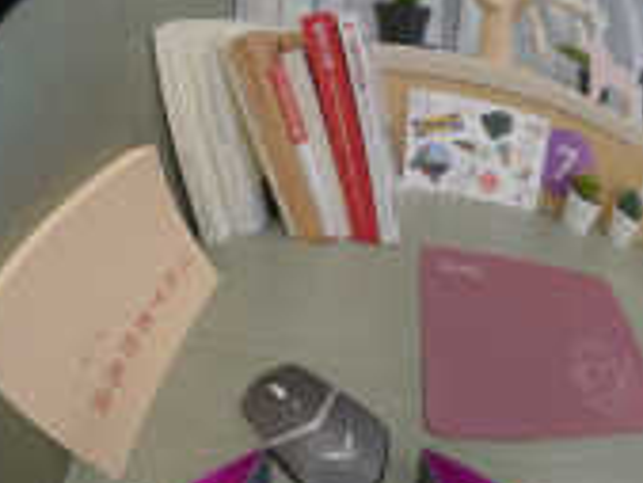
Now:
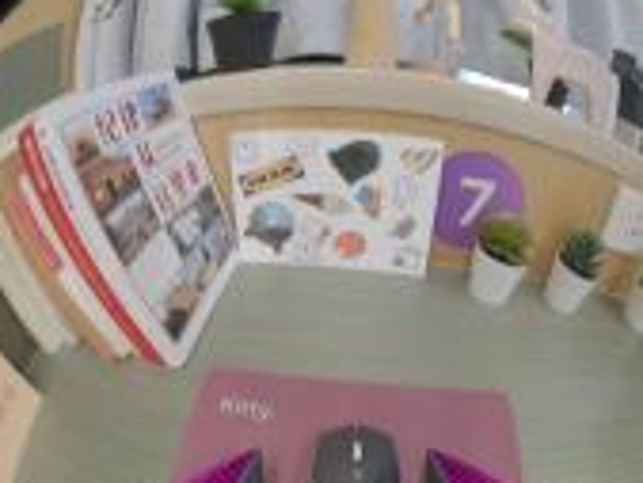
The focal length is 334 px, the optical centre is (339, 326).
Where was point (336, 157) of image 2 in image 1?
[485, 120]
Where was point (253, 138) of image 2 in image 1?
[427, 95]
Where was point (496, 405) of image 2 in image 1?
[602, 284]
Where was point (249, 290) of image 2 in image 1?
[420, 205]
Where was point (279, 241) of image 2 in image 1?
[437, 174]
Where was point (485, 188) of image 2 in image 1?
[571, 154]
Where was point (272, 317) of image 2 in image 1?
[448, 221]
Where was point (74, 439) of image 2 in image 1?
[287, 302]
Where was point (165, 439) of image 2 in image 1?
[402, 291]
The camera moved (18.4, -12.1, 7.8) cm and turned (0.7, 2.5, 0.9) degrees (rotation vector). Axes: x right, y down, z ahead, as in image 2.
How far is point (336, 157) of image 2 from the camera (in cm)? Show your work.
Match in image 1: (485, 120)
Lens distortion: too large to triangulate
Depth by eye ≈ 29.5 cm
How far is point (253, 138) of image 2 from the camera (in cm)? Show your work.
Match in image 1: (427, 95)
Lens distortion: too large to triangulate
Depth by eye ≈ 28.7 cm
